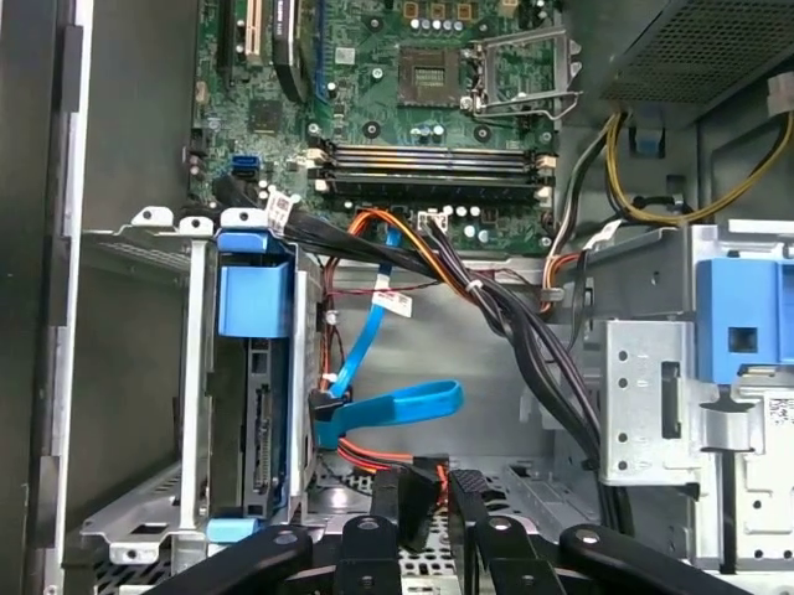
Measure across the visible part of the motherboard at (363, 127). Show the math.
Real size ≈ 24.3 cm
Endpoints: (194, 127), (553, 127)
Size in the image = 553 - 194 = 359 px
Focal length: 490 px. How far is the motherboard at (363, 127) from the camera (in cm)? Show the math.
Depth = focal length × real size / size in the image = 490 × 24.3 / 359 = 33.2 cm
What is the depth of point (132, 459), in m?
0.252
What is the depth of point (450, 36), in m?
0.338
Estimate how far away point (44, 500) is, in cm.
16.7
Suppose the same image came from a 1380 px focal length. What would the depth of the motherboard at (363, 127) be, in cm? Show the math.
Depth = focal length × real size / size in the image = 1380 × 24.3 / 359 = 93.4 cm
